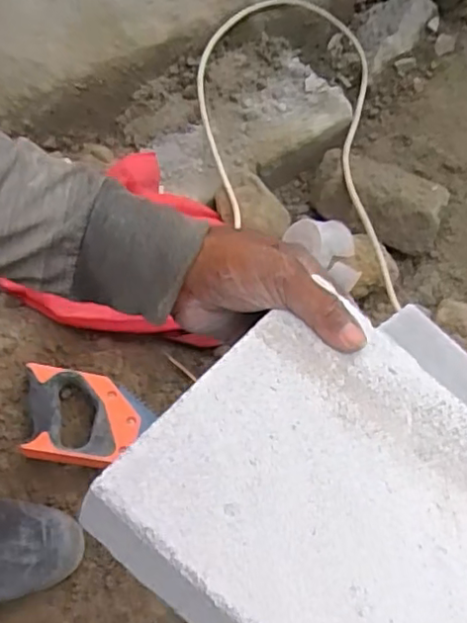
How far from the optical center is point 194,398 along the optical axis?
31.2 cm

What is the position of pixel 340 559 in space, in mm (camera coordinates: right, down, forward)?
(55, 127, 287)

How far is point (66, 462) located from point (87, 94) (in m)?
0.562

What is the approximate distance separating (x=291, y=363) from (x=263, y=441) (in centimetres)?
5.4

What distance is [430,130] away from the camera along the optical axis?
104.9 cm

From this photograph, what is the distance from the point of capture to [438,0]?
1.167m

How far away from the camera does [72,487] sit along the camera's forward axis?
2.169ft

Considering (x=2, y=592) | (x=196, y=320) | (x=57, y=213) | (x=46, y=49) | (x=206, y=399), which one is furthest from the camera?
(x=46, y=49)

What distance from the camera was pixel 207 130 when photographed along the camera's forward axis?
1000 mm

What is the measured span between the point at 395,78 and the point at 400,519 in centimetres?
95.1

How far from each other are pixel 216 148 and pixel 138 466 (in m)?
0.767

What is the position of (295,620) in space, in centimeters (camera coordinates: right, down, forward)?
(2.9, 14.7, 26.2)

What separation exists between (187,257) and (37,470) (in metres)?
0.422

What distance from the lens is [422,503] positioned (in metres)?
0.320

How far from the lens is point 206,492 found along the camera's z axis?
0.944ft

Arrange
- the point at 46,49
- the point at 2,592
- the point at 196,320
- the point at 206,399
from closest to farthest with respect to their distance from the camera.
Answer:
the point at 206,399, the point at 196,320, the point at 2,592, the point at 46,49

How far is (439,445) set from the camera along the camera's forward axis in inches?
13.62

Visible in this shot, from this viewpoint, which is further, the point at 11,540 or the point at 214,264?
the point at 11,540

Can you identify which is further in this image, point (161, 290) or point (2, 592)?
point (2, 592)

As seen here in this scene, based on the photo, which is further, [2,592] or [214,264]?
[2,592]

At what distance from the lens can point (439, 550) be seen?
30.7 centimetres

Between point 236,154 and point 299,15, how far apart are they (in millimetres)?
302

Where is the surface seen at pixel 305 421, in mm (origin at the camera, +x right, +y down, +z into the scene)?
(40, 63, 327)
